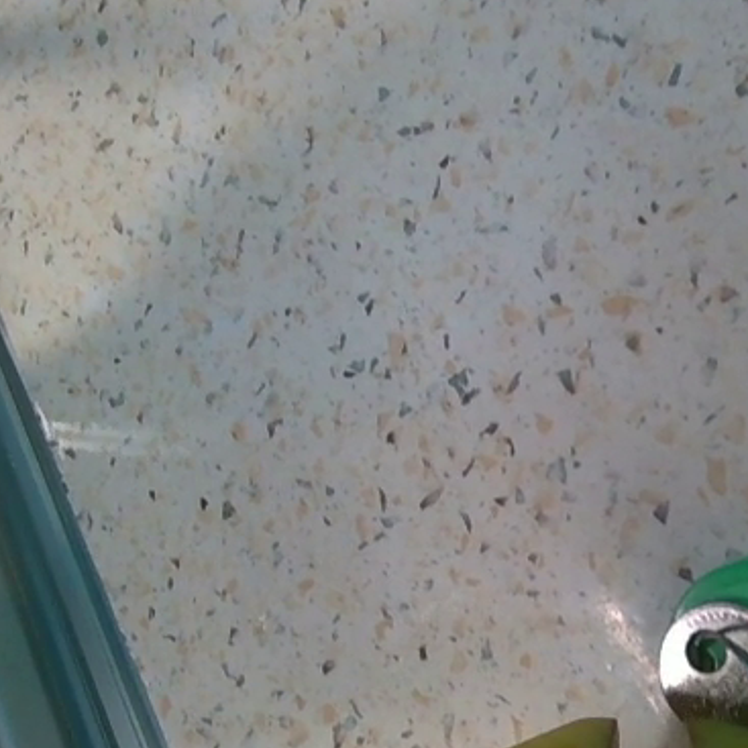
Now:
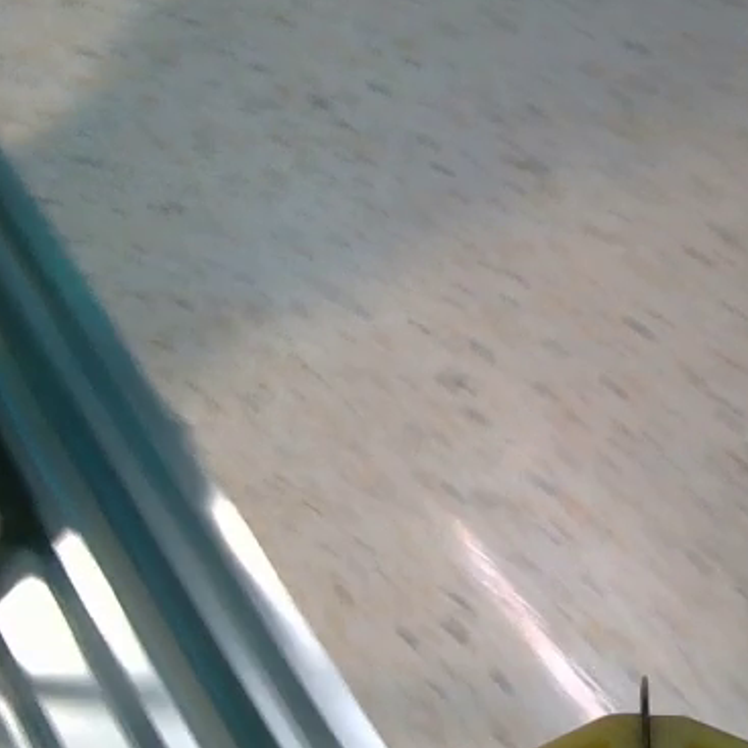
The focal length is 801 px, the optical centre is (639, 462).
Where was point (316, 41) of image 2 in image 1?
[464, 271]
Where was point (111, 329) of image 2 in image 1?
[139, 674]
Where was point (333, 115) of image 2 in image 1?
[488, 417]
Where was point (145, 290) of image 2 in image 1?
[185, 638]
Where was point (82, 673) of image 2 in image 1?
out of view
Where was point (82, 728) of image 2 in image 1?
out of view
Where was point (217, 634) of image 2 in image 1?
out of view
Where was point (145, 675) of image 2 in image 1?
out of view
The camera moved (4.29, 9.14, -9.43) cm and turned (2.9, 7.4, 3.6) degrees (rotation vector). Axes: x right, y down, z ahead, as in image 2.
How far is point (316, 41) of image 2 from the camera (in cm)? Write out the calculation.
Match in image 1: (464, 271)
Lens distortion: small
With the camera's turn undone = (464, 271) rotated by (-2.9, -7.4, -3.6) degrees = (343, 322)
Shift in y = 322 - 41 = 281 px
Pixels from centre = 322 - 462 = -140 px
Depth = (focal length · move down - pixels from centre · move ahead) / shift = (801 · 9.14 - (-140) · (-9.43)) / 281 = (7321.14 - 1320.2) / 281 = 6000.94 / 281 = 21.4 cm
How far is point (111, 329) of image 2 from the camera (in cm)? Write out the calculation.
Match in image 1: (139, 674)
Lens distortion: small
With the camera's turn undone = (139, 674) rotated by (-2.9, -7.4, -3.6) degrees = (-11, 779)
Shift in y = 779 - 329 = 450 px
Pixels from centre = 779 - 462 = 317 px
Depth = (focal length · move down - pixels from centre · move ahead) / shift = (801 · 9.14 - 317 · (-9.43)) / 450 = (7321.14 - (-2989.31)) / 450 = 10310.45 / 450 = 22.9 cm
